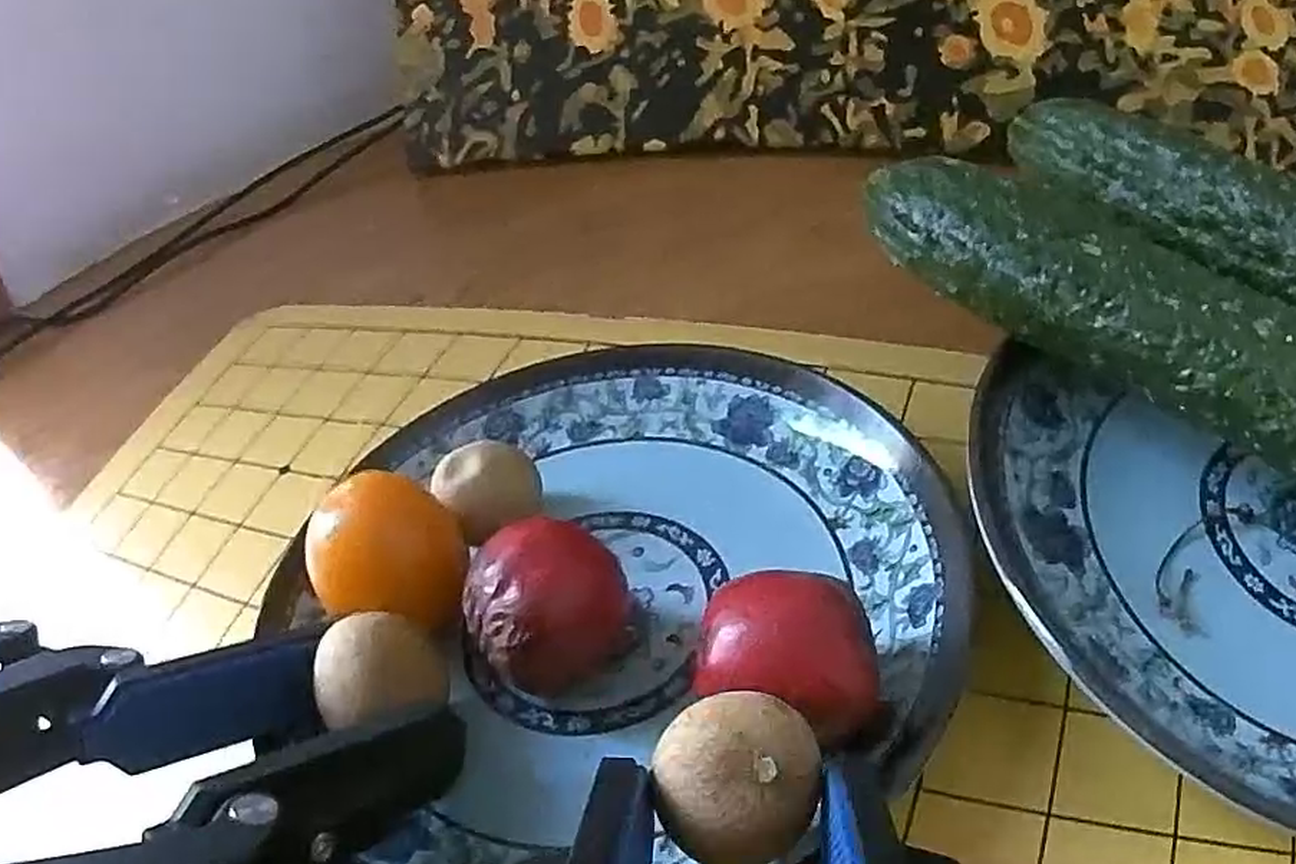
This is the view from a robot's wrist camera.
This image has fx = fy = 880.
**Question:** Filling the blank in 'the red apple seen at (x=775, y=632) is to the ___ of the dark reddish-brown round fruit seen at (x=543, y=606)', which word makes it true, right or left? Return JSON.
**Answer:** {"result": "right"}

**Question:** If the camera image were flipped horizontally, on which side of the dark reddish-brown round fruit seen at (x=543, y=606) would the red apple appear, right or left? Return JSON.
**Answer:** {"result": "left"}

